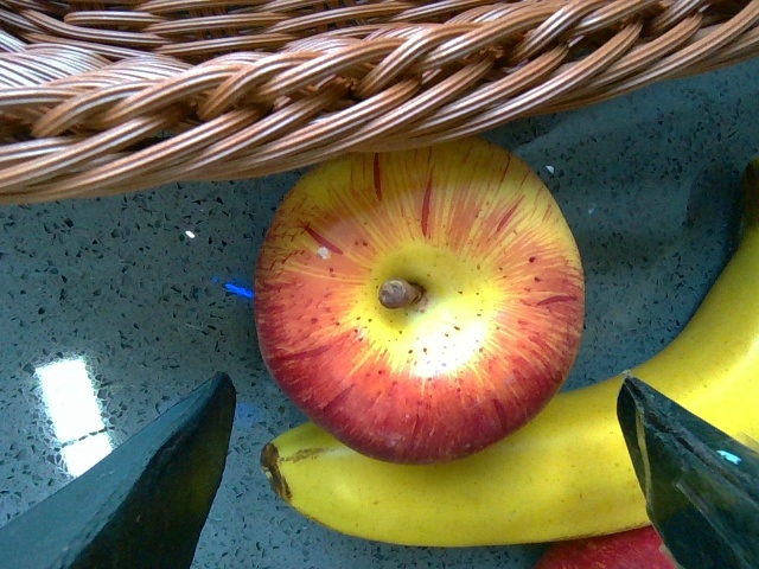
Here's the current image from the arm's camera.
**Robot, how far forward along the approach axis is the banana at pixel (557, 480) from your fingertips, in mm? Use a full sentence.**
The banana at pixel (557, 480) lies ahead of the gripper tips, along the gripper axis, by 7 mm.

**How should I move, left or right, to get my gripper in line with the wicker basket at pixel (127, 95)? Use a full sentence.**
From the hand's current position, the wicker basket at pixel (127, 95) is to the left.

**How far off are the gripper fingertips from the red apple at pixel (636, 548), in mm? Use a full sentence.**
The gap from the gripper tips to the red apple at pixel (636, 548) is around 88 mm.

**Does reaching the banana at pixel (557, 480) mean moving the hand left or right? Use a full sentence.**
Aligning the TCP with the banana at pixel (557, 480) requires a shift to the right.

